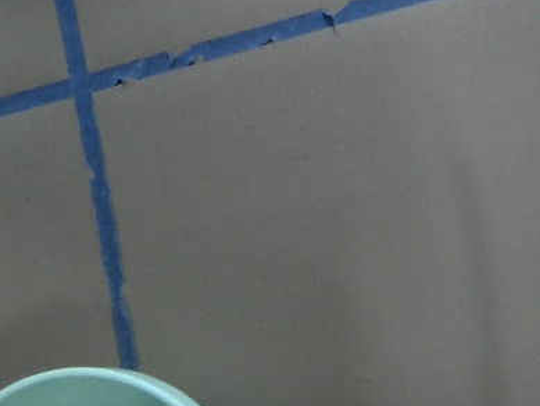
Give me the depth of the spot at x=462, y=85. -> The spot at x=462, y=85 has a depth from the camera of 11.5 inches.
Is distance camera to the spot at x=176, y=47 smaller than 5 inches? Yes or no? -> No.
Depth reading at the spot at x=519, y=41? -> The distance between the lens and the spot at x=519, y=41 is 11.4 inches.
I'd like the distance from the camera to the spot at x=185, y=314. -> The camera depth at the spot at x=185, y=314 is 12.2 inches.
